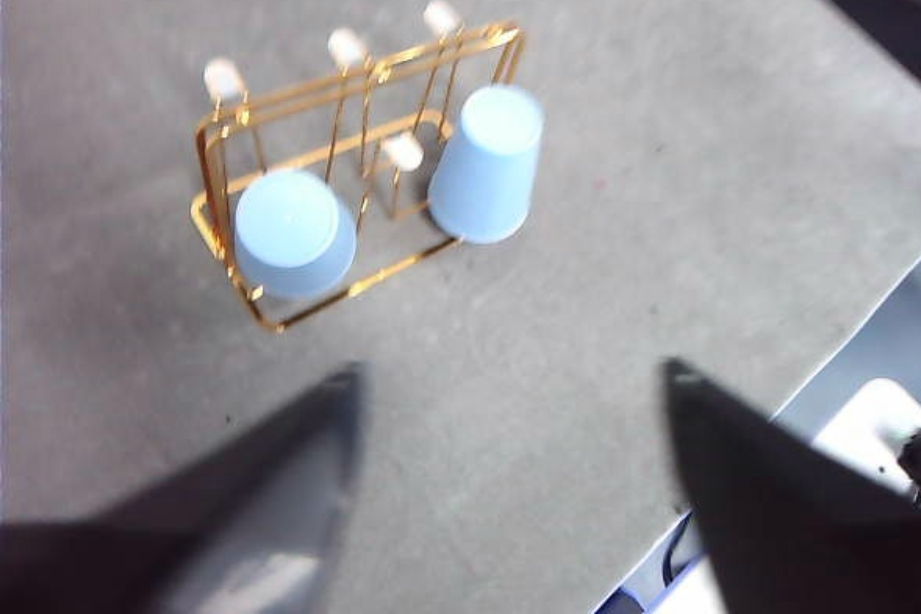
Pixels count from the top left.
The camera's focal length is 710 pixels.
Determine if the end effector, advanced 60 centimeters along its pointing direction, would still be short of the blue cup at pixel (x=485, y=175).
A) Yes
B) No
B
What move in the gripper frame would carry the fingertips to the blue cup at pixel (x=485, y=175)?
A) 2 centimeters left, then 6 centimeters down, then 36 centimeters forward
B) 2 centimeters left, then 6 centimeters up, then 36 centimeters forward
A
